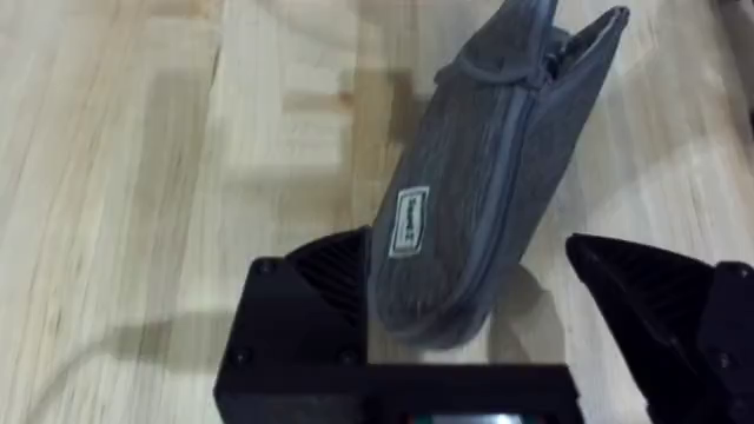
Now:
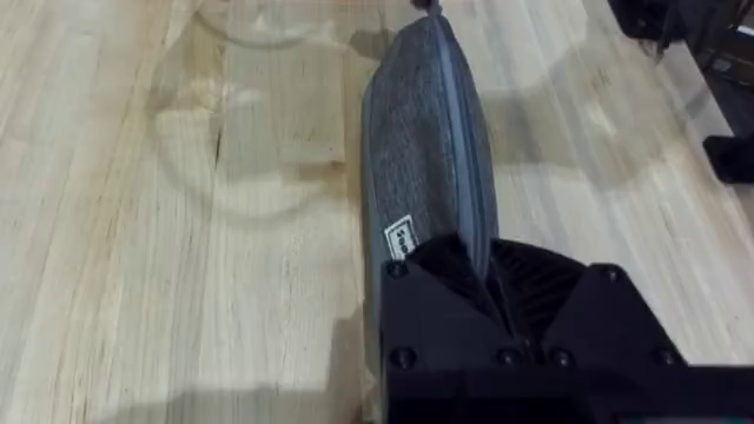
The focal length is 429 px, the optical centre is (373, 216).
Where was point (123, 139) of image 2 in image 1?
[112, 44]
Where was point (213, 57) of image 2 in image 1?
out of view
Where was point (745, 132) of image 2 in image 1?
out of view
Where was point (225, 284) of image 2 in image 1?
[213, 210]
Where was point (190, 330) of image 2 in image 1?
[172, 253]
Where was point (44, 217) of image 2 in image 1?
[22, 119]
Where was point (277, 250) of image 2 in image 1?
[270, 180]
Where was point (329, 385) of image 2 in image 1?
hidden
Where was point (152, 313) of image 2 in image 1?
[134, 232]
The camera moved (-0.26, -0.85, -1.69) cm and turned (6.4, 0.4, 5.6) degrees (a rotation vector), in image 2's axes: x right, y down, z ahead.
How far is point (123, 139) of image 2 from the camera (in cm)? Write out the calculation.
Match in image 1: (112, 44)
Lens distortion: small
Without the rotation = (112, 44) rotated by (-6.4, -0.4, -5.6) degrees = (104, 122)
Shift in x = 104 − 123 = -19 px
Pixels from centre = 104 − 373 = -269 px
Depth = (focal length × move right − pixels from centre × move ahead) / shift = (429 × (-0.26) − (-269) × (-1.69)) / (-19) = (-111.54 − 454.61) / (-19) = -566.15 / (-19) = 29.8 cm
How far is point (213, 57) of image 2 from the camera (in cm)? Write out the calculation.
Match in image 1: out of view, so can't triangulate
Depth ≈ 34.1 cm
